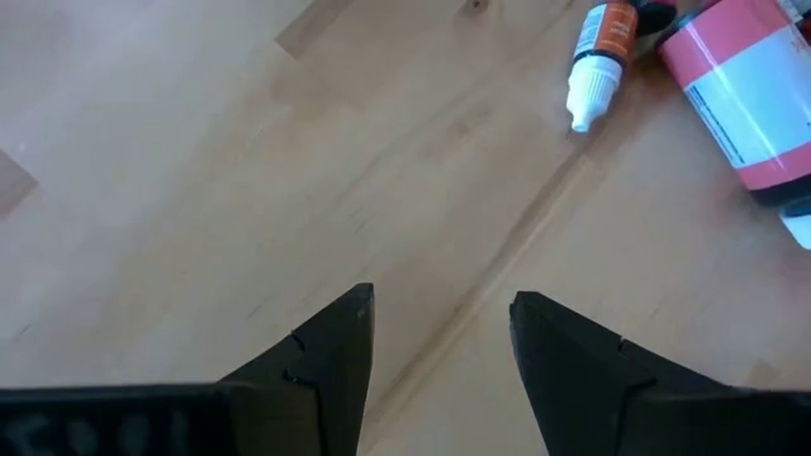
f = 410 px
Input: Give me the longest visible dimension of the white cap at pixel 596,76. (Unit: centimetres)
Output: Approximately 2.7 cm.
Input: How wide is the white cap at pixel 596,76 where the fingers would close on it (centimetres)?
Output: Approximately 1.5 cm.
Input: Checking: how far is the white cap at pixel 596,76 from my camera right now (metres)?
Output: Approximately 0.147 m.
